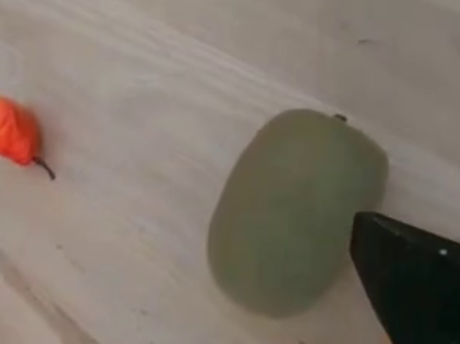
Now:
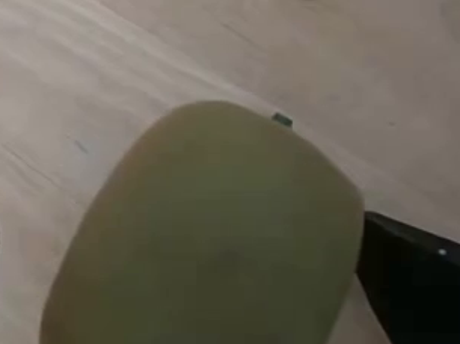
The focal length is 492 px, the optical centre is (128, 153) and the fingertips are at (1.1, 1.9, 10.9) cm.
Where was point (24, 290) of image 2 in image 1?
[192, 236]
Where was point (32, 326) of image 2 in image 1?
[197, 258]
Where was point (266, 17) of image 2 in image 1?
[335, 55]
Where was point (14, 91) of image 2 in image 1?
[175, 111]
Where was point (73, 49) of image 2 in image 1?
[210, 83]
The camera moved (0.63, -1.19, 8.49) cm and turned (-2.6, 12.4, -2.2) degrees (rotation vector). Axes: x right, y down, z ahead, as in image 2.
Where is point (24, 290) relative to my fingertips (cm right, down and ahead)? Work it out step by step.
Same point in image 1: (192, 236)
Lens distortion: small
With the camera's turn undone = (192, 236) rotated by (2.6, -12.4, 2.2) degrees = (82, 213)
Parallax in y = 213 − 290 = -77 px
Pixels from centre = 213 − 153 = 60 px
Depth = (focal length × move down − pixels from centre × move ahead) / parallax = (492 × (-1.19) − 60 × 8.49) / (-77) = (-585.48 − 509.4) / (-77) = -1094.88 / (-77) = 14.2 cm
Right of the camera = (x − centre x) × depth / focal length = (24 − 128) × 14.2 / 492 = -3.0 cm
Down from the camera = (y − centre y) × depth / focal length = (290 − 153) × 14.2 / 492 = 4.0 cm
Offset = (right, down, depth) − fingertips = (-3.0, 4.0, 14.2) − (1.1, 1.9, 10.9) = (-4.1, 2.1, 3.3) cm
Between the fingers? no
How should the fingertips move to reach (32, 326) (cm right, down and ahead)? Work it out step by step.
Same point in image 1: (197, 258)
Lens distortion: small
With the camera's turn undone = (197, 258) rotated by (2.6, -12.4, 2.2) degrees = (86, 235)
Parallax in y = 235 − 326 = -91 px
Pixels from centre = 235 − 153 = 82 px
Depth = (focal length × move down − pixels from centre × move ahead) / parallax = (492 × (-1.19) − 82 × 8.49) / (-91) = (-585.48 − 696.18) / (-91) = -1281.66 / (-91) = 14.1 cm
Right of the camera = (x − centre x) × depth / focal length = (32 − 128) × 14.1 / 492 = -2.8 cm
Down from the camera = (y − centre y) × depth / focal length = (326 − 153) × 14.1 / 492 = 5.0 cm
Offset = (right, down, depth) − fingertips = (-2.8, 5.0, 14.1) − (1.1, 1.9, 10.9) = (-3.9, 3.1, 3.2) cm
Between the fingers? no
